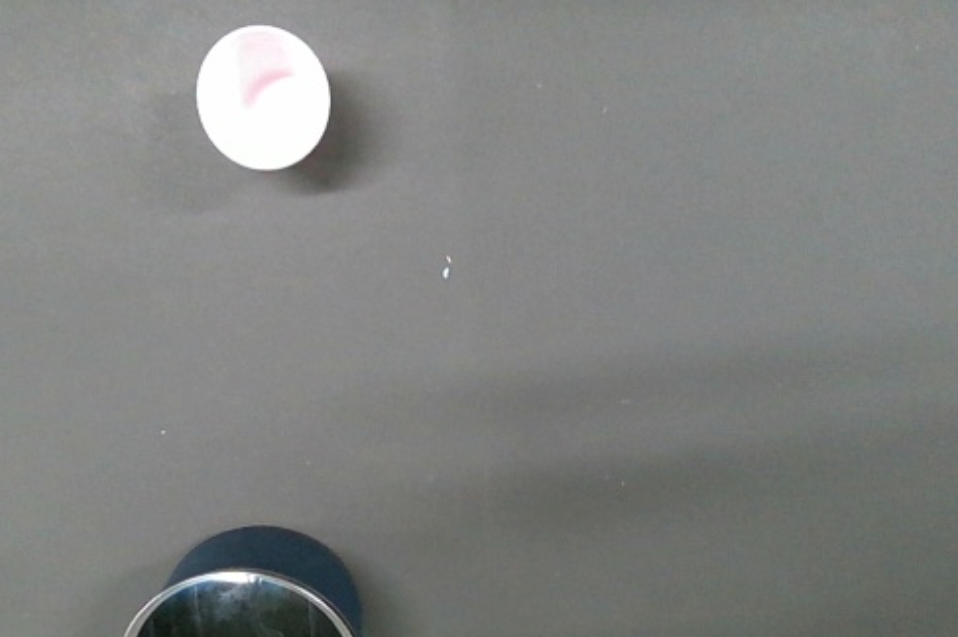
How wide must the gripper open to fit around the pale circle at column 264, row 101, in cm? 7.9cm
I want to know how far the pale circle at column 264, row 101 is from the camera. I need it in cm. 49.3cm
